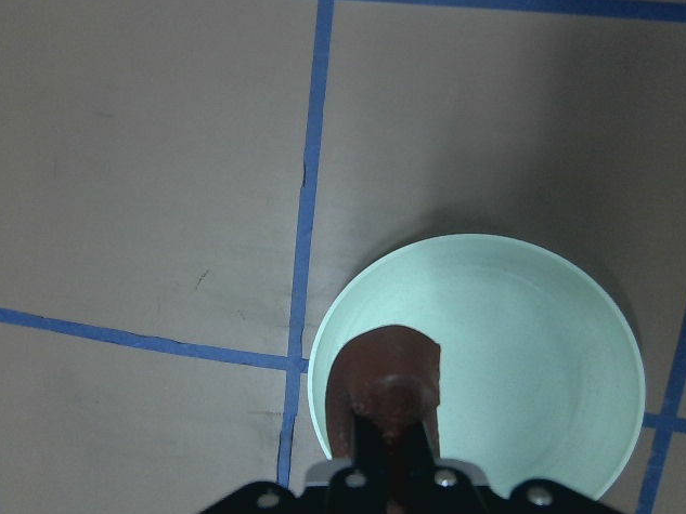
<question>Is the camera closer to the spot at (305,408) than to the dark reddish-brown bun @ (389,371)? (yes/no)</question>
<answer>No.</answer>
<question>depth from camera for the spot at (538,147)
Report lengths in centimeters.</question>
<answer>29.6</answer>
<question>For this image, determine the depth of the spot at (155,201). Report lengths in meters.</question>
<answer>0.341</answer>
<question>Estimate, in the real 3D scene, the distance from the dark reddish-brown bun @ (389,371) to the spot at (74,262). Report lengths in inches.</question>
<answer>11.7</answer>
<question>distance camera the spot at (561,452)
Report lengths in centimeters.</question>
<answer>31.8</answer>
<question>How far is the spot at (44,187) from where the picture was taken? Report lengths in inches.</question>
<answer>13.8</answer>
